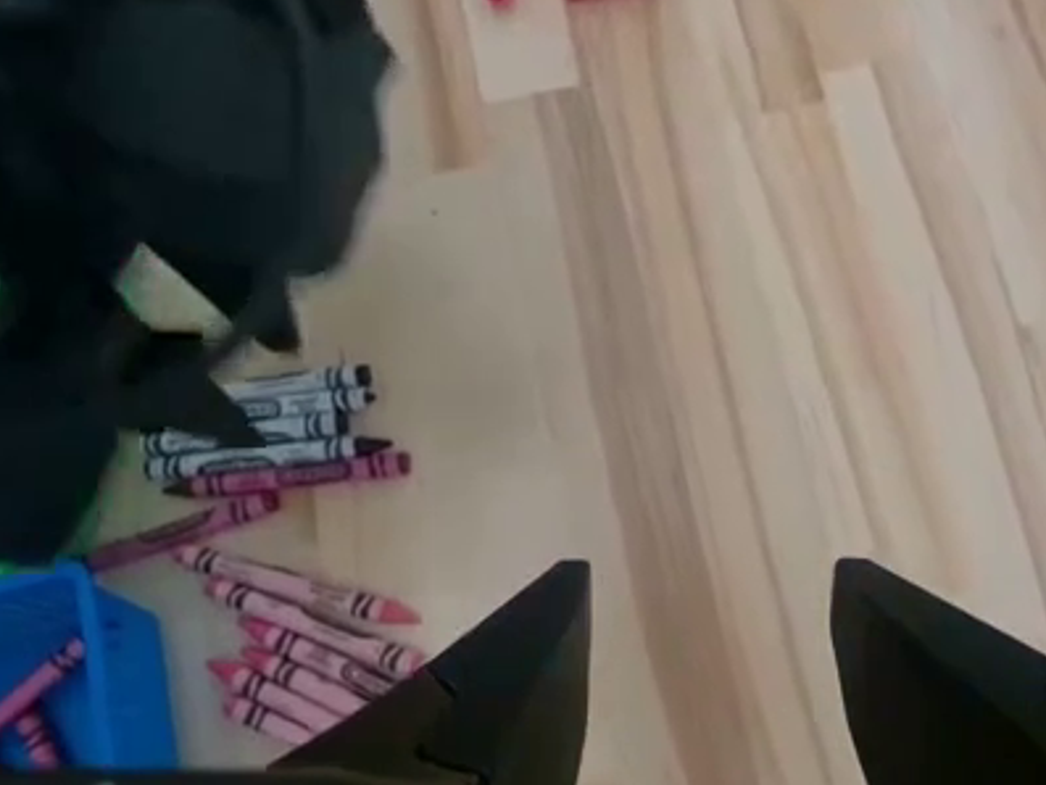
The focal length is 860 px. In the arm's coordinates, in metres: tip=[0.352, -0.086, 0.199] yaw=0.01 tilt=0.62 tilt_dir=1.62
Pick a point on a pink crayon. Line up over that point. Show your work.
Pink crayon: pixel (51, 673)
Where the gripper would land: (685, 639)
Error right in the image ≈ -0.217 m
Error up in the image ≈ -0.012 m
Image right, in the arm's axes = (cos(yaw), sin(yaw)) = (cos(0.01), sin(0.01)) = (1.000, 0.010)
Image up, in the arm's axes = (-sin(yaw), cos(yaw)) = (-0.010, 1.000)
Move = error right * image right + error up * image up = -0.217 * (1.000, 0.010) + (-0.012) * (-0.010, 1.000) = (-0.217, -0.014) m
Target = tip + move = (0.352, -0.086) + (-0.217, -0.014) = (0.135, -0.100) m
Distance to move = sqrt((-0.217)^2 + (-0.014)^2) = 0.217 m
Lined up to begin with (within 0.02 m)? 0.217 >= 0.02, so no
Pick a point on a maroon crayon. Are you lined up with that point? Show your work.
Maroon crayon: pixel (372, 467)
Where the gripper would land: (685, 639)
Error right in the image ≈ -0.114 m
Error up in the image ≈ 0.062 m
Image right, in the arm's axes = (cos(yaw), sin(yaw)) = (cos(0.01), sin(0.01)) = (1.000, 0.010)
Image up, in the arm's axes = (-sin(yaw), cos(yaw)) = (-0.010, 1.000)
Move = error right * image right + error up * image up = -0.114 * (1.000, 0.010) + 0.062 * (-0.010, 1.000) = (-0.115, 0.061) m
Target = tip + move = (0.352, -0.086) + (-0.115, 0.061) = (0.237, -0.025) m
Distance to move = sqrt((-0.115)^2 + 0.061^2) = 0.130 m
Lined up (within 0.02 m)? 0.130 >= 0.02, so no
